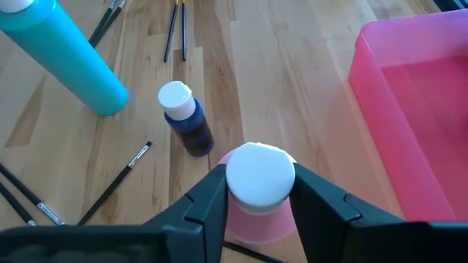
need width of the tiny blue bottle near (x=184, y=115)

Approx. 1.2 in.

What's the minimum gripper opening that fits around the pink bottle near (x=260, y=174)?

Approx. 0.9 in.

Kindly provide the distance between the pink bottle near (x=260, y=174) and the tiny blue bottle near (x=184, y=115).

Approx. 4.9 in.

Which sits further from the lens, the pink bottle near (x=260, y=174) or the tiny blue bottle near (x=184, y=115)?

The tiny blue bottle.

